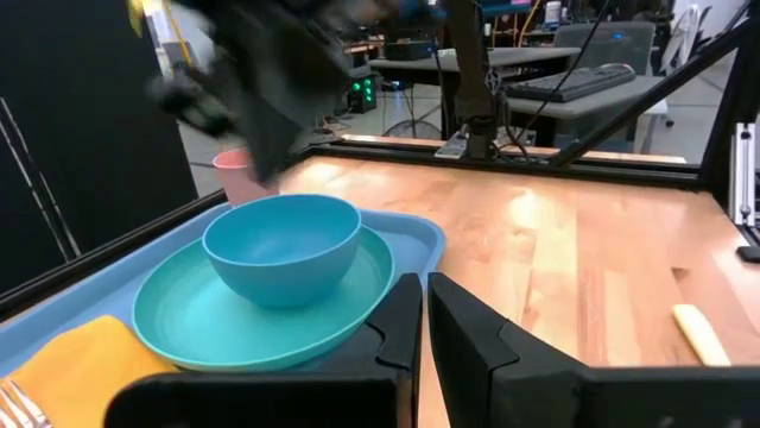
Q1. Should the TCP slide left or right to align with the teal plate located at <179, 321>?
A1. left

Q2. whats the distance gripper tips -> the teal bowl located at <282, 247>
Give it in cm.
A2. 35

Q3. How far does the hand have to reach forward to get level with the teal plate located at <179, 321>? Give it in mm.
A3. 211

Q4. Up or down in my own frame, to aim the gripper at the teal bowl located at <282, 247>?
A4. down

